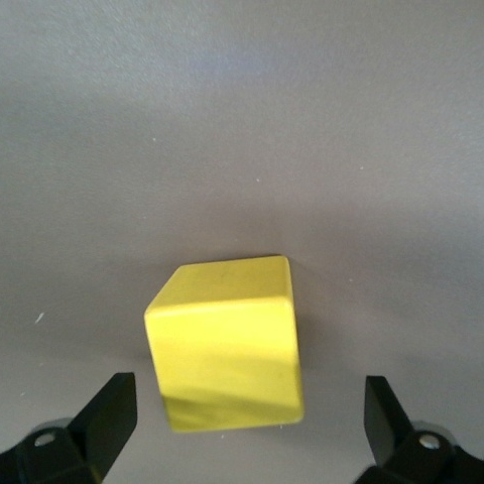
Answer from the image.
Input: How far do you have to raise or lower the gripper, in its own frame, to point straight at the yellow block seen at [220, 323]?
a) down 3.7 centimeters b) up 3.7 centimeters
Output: b) up 3.7 centimeters
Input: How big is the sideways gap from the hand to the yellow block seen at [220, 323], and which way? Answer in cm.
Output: Left 0.9 centimeters
